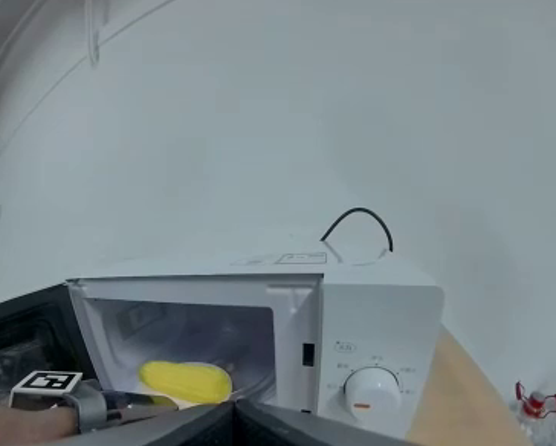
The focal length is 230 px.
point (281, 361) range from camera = 17.2 cm
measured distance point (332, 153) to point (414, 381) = 58.4 cm
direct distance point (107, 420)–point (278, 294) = 21.2 cm
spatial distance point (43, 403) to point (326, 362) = 26.7 cm
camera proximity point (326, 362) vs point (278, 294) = Point (326, 362)
